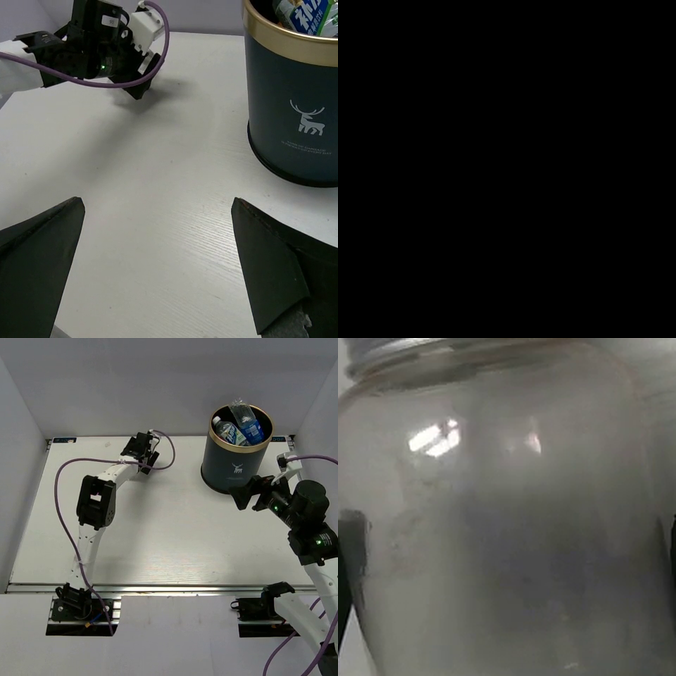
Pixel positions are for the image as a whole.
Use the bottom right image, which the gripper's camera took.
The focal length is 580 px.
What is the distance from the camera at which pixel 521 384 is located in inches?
4.35

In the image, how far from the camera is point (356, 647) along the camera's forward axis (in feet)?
0.74

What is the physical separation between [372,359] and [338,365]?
0.315ft

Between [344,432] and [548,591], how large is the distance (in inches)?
2.07

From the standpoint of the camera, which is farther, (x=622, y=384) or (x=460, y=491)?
(x=622, y=384)

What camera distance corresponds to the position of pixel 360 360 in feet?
0.38

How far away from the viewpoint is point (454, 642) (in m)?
0.12

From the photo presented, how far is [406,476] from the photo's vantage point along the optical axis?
112mm

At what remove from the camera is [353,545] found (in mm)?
124

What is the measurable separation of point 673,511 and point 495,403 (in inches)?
2.53

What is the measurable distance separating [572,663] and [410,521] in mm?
45

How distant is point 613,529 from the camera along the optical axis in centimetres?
12.4

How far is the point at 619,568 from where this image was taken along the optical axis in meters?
0.13

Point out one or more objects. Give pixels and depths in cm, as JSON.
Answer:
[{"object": "lidded jar", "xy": [503, 516], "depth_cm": 11.2}]

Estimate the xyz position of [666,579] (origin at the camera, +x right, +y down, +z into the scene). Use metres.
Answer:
(0.038, 0.017, 0.138)

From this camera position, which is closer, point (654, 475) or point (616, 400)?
point (616, 400)

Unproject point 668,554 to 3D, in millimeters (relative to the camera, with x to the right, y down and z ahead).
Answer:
(41, 12, 145)
